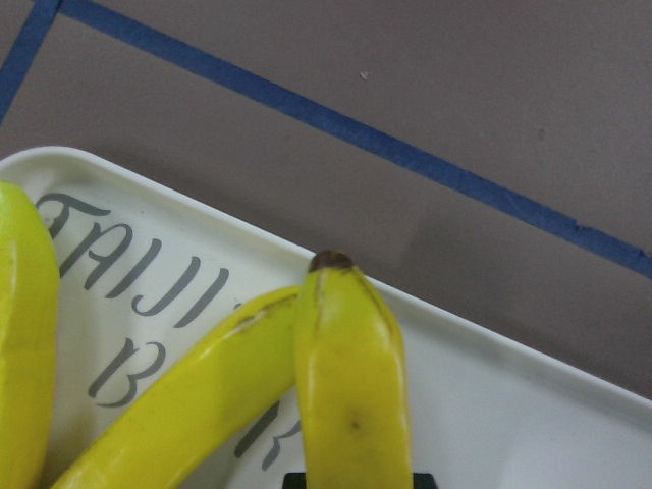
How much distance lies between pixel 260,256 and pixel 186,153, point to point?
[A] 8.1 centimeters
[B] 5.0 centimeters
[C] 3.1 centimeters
B
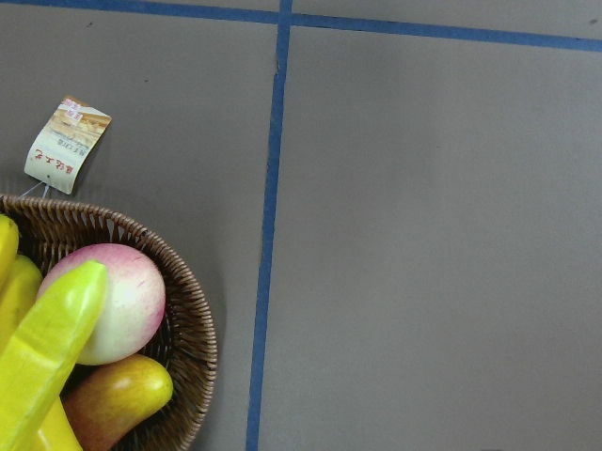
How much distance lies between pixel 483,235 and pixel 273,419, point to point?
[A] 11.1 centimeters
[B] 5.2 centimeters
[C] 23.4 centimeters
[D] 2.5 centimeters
C
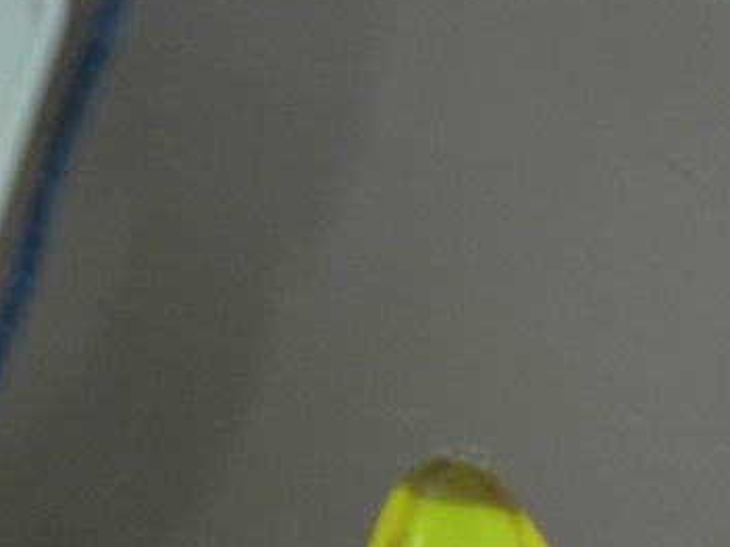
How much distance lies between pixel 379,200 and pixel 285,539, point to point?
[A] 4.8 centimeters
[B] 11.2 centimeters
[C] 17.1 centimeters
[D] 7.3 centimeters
B
